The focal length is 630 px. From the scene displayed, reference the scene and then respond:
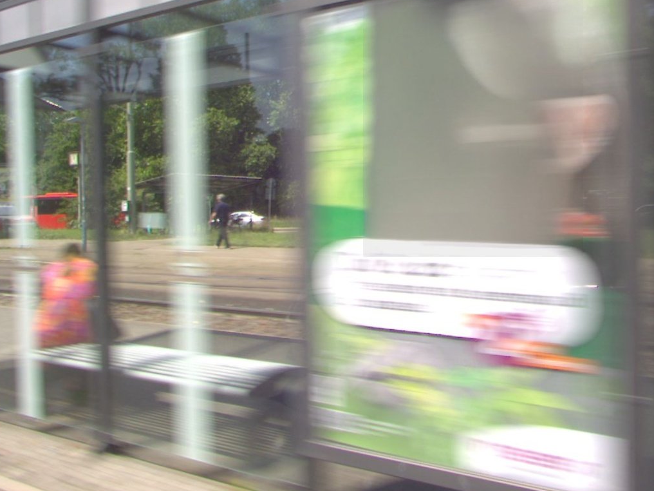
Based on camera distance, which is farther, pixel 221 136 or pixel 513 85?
pixel 221 136

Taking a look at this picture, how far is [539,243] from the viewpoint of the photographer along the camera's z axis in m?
2.12

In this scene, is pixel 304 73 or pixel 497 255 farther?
pixel 304 73

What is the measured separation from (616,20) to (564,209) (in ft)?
1.95

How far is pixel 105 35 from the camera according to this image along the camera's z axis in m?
3.50

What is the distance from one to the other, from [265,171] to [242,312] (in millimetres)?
53935

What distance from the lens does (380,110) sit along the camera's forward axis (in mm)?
2458

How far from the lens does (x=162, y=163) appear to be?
2449 inches

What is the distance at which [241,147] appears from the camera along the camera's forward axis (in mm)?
62464

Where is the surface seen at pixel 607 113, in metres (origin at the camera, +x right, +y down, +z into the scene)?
(0.90, -0.41, 1.96)

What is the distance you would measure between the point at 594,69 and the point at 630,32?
15 cm

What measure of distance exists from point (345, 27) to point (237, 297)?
332 inches

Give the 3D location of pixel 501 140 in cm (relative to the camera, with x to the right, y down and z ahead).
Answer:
(62, -36, 218)

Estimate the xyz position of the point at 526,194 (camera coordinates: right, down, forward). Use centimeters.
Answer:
(70, -17, 216)

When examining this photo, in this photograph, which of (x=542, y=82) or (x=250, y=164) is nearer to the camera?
(x=542, y=82)

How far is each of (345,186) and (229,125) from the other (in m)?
60.5

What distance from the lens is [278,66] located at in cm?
470

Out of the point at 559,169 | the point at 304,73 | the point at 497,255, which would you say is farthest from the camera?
the point at 304,73

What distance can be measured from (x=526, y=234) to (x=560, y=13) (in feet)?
2.37

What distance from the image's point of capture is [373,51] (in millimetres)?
2459

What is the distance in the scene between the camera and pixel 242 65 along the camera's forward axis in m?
4.95

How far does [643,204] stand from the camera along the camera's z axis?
1944 millimetres

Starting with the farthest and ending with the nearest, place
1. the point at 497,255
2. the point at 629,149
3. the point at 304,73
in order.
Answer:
the point at 304,73 > the point at 497,255 > the point at 629,149
